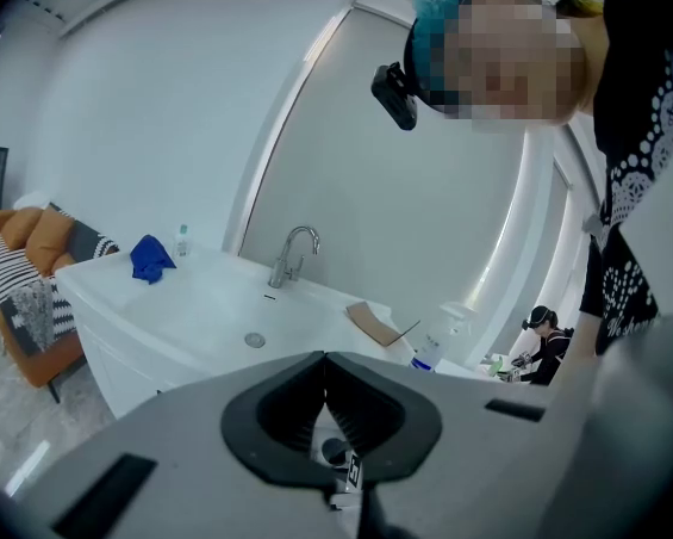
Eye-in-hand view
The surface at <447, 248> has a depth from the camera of 39.4 in.
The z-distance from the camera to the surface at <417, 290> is 41.3 in.
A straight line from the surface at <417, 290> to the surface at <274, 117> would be 46.5 in long.
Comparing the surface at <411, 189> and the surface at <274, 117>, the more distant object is the surface at <411, 189>.
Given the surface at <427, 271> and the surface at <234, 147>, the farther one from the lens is the surface at <427, 271>.
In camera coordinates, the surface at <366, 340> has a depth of 22.7 in.
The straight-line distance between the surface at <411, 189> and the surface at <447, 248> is 16.8 in.
